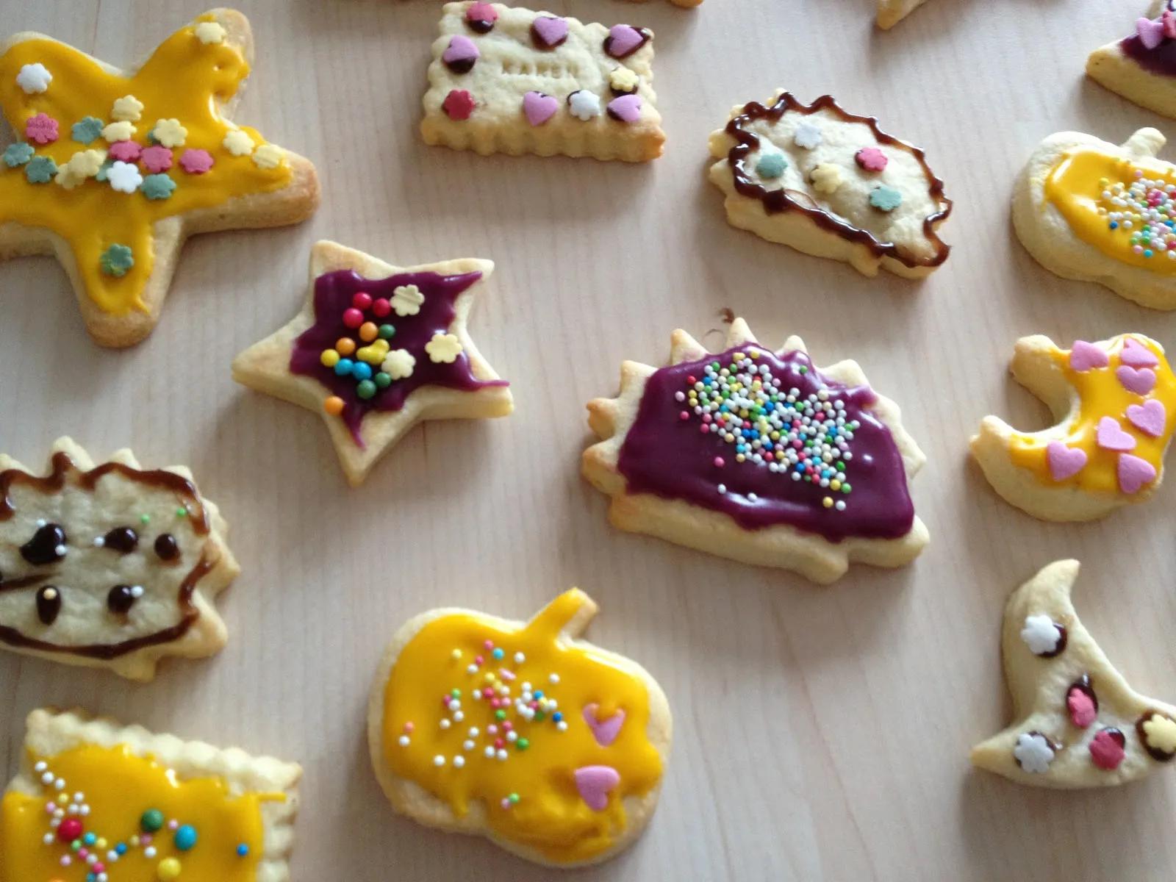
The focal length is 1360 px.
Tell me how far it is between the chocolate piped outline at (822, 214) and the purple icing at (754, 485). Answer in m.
0.061 m.
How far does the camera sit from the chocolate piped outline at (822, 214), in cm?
27.6 cm.
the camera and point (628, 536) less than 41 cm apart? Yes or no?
Yes.
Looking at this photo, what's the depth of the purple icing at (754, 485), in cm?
25.4 cm.
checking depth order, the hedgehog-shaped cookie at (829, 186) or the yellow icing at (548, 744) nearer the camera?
The yellow icing.
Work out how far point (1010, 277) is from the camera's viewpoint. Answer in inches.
11.3 in.
